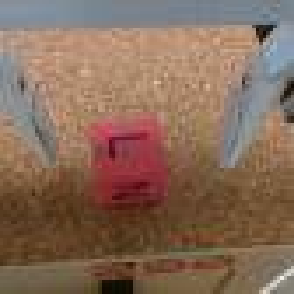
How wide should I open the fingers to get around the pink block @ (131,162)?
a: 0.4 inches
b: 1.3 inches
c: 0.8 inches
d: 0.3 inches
b
